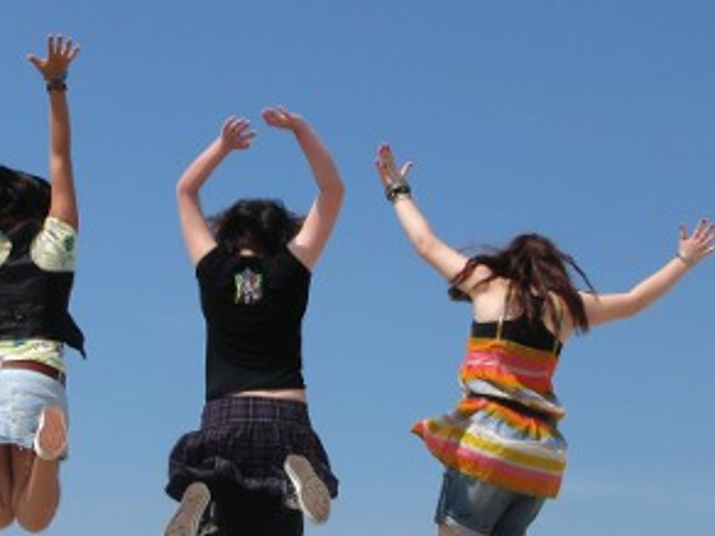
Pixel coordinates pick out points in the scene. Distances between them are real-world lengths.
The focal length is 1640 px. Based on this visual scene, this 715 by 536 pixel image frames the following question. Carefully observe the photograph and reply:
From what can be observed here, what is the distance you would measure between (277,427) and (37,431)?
1562 mm

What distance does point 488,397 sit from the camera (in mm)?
10652

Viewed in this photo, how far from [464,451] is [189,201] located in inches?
107

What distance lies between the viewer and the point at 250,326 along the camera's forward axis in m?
11.1

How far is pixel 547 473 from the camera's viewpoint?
10.6 meters

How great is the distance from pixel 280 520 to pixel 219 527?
405 mm

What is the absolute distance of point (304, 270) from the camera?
442 inches

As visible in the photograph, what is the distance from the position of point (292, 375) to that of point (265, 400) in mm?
330

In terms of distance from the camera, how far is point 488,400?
10.6m

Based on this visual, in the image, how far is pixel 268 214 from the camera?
11.5 m

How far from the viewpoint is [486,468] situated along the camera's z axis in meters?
10.5

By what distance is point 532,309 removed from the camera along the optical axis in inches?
425

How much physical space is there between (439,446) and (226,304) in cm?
176

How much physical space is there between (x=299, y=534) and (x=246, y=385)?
3.48 feet

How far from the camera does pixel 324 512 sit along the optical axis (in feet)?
34.1

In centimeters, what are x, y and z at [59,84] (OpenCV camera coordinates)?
(-203, -125, 1124)

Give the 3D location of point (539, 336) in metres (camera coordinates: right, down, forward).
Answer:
(1.19, 0.45, 10.80)

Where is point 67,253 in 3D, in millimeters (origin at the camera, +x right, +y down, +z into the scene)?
(-1993, -101, 11236)
